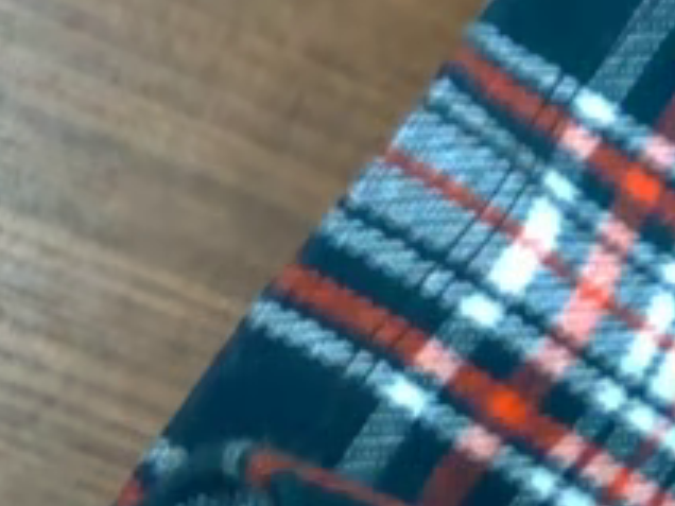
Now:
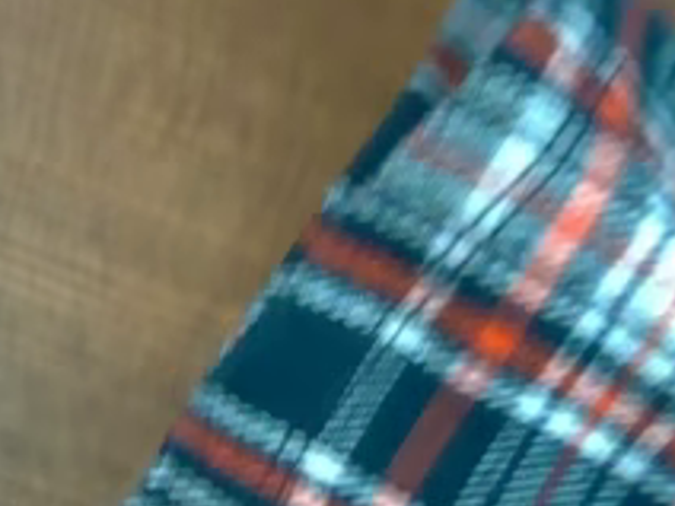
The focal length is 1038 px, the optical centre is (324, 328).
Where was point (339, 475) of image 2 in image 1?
[611, 120]
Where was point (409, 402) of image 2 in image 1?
out of view
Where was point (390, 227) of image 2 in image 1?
out of view
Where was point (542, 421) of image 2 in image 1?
out of view
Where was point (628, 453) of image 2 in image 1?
out of view
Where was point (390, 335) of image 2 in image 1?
out of view
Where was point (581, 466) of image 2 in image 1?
out of view
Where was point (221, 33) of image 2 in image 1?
out of view
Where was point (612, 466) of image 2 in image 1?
out of view
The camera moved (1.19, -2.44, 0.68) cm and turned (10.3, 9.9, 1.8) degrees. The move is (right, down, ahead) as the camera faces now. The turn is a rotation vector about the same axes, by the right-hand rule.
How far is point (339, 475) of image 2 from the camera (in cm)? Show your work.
Same point in image 1: (611, 120)
Lens distortion: small
Corrected for the turn = (611, 120) rotated by (-10.3, -9.9, -1.8) degrees = (417, 307)
Parallax in y = 307 - 475 = -168 px
Pixels from centre = 307 - 328 = -21 px
Depth = (focal length · move down - pixels from centre · move ahead) / parallax = (1038 · (-2.44) - (-21) · 0.68) / (-168) = (-2532.72 - (-14.28)) / (-168) = -2518.44 / (-168) = 15.0 cm
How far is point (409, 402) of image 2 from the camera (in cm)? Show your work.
Same point in image 1: out of view, so can't triangulate
Depth by eye ≈ 14.8 cm
